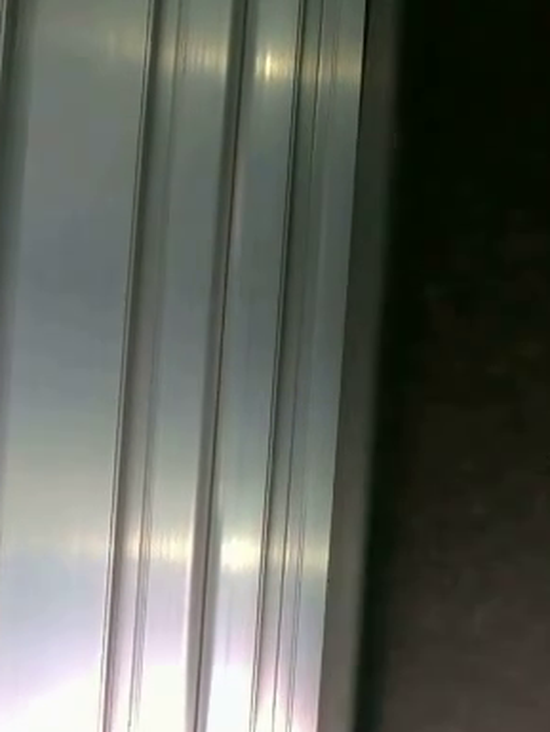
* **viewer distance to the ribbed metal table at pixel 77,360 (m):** 0.22
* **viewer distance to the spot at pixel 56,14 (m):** 0.21
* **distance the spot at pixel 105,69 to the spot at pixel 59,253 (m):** 0.06
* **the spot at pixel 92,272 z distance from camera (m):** 0.22
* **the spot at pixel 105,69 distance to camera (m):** 0.22
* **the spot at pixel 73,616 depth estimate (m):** 0.22
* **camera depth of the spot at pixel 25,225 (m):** 0.21
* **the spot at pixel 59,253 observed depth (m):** 0.22
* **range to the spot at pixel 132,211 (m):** 0.23
